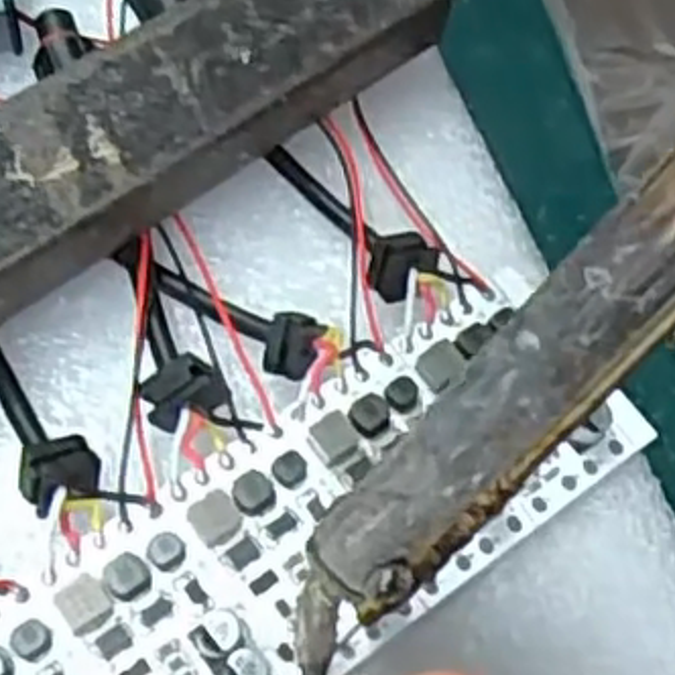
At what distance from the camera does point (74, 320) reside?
0.22 m

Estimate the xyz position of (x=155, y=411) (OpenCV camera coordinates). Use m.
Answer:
(-0.030, 0.012, 0.201)

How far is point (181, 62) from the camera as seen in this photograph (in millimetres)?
220

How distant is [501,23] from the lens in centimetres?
28.3

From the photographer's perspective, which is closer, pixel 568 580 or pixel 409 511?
pixel 409 511

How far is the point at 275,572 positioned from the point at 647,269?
0.08 m

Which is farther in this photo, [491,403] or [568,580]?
[568,580]

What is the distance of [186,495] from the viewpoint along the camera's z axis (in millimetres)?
197

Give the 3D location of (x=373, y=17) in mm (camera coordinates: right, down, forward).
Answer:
(7, -61, 230)

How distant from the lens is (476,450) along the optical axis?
0.498 ft

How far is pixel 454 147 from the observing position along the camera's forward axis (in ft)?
0.80

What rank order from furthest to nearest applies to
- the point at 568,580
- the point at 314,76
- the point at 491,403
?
the point at 314,76
the point at 568,580
the point at 491,403

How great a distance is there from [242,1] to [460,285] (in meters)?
0.07

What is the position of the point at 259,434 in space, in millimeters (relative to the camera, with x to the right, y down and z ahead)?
(-13, 16, 203)

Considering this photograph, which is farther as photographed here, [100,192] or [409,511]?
[100,192]

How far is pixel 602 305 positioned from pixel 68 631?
9.5cm

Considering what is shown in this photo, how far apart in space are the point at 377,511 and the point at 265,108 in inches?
3.53

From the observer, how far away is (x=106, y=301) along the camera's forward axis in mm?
221

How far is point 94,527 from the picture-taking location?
0.19m

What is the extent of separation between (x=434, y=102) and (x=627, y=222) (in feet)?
0.37

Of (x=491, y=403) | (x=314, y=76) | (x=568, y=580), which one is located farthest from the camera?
(x=314, y=76)

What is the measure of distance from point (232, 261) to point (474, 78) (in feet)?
0.27

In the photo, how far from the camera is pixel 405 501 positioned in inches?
6.12
